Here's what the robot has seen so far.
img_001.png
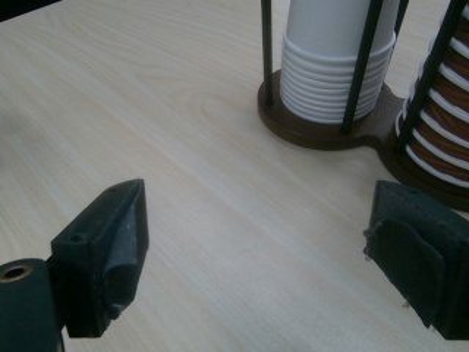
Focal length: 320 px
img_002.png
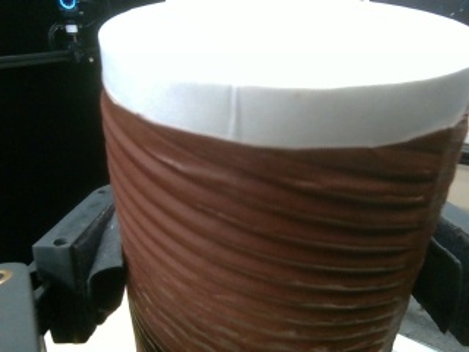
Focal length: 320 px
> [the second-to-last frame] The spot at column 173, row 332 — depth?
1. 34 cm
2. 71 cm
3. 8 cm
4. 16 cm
4
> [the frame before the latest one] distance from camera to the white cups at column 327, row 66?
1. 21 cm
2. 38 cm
1
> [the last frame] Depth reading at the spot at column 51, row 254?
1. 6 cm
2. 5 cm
1
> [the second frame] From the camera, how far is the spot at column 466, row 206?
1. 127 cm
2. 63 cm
1
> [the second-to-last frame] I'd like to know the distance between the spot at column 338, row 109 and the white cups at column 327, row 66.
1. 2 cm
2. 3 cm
2
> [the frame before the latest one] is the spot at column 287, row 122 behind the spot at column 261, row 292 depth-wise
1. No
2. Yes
2
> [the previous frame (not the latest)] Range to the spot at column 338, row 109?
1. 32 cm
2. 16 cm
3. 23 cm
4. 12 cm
3
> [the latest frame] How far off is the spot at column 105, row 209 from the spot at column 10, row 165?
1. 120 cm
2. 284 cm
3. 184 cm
1
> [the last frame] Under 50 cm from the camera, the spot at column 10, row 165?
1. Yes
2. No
2
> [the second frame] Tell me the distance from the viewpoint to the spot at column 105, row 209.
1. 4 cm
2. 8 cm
2
